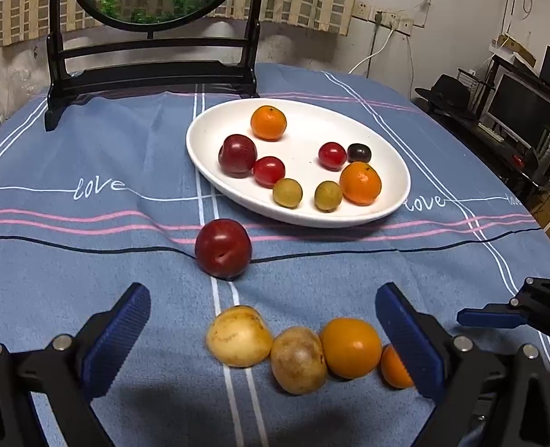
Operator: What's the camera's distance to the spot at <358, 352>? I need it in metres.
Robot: 0.15 metres
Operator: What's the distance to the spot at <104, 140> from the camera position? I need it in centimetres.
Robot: 29 centimetres
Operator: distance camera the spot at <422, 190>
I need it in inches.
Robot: 13 inches
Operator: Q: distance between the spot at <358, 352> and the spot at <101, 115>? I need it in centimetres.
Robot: 43 centimetres
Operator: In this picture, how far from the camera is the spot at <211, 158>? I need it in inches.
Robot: 11 inches
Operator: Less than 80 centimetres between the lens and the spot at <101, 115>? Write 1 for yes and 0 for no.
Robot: 1
